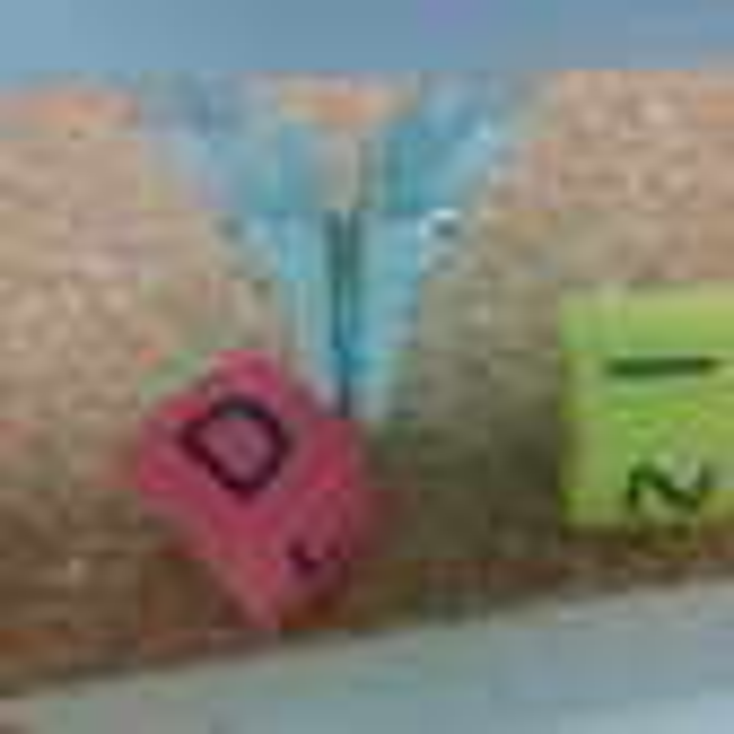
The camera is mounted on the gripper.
the surface at 546,572 depth: 19 centimetres
the yellow-green block camera depth: 17 centimetres
pink block (x, y): 266,484
cork tabletop position in the image: 135,266
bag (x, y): Not in this picture
